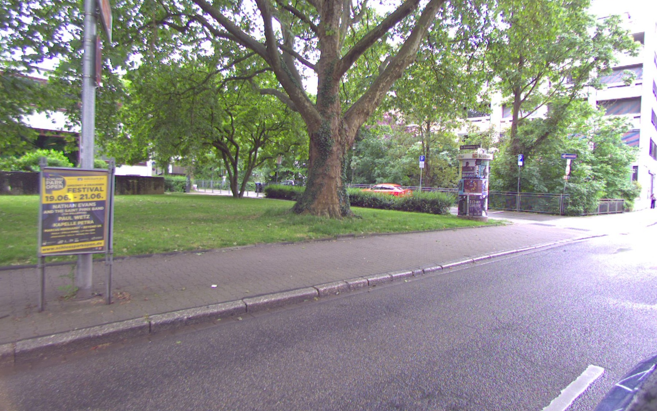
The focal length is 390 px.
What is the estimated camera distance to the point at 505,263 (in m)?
8.41

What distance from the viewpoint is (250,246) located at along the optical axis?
828 centimetres

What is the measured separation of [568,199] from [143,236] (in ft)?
76.3

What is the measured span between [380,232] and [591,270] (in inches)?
194

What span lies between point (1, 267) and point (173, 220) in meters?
5.30

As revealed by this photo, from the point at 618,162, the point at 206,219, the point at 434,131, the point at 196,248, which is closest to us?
the point at 196,248

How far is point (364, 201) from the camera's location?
24321 mm

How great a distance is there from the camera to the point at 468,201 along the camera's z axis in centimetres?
1661

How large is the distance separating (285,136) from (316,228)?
20973mm

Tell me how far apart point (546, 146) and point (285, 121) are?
1695cm

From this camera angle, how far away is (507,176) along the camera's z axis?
86.0ft

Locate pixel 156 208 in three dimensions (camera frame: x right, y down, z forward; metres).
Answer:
(-6.63, 0.09, 14.72)

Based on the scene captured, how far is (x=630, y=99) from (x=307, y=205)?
138 ft

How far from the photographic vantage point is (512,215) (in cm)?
2117

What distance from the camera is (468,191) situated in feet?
54.4

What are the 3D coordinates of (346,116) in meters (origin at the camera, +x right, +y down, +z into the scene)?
(0.57, -2.85, 12.87)

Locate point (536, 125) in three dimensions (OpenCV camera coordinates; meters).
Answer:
(14.02, -5.22, 26.38)

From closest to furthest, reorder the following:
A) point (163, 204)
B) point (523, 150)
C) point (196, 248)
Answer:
point (196, 248)
point (163, 204)
point (523, 150)

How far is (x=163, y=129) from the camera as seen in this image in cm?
1582

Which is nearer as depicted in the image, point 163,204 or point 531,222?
point 163,204

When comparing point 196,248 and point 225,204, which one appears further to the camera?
point 225,204

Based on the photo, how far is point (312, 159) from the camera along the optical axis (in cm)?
1234

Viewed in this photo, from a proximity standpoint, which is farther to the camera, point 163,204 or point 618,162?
point 618,162
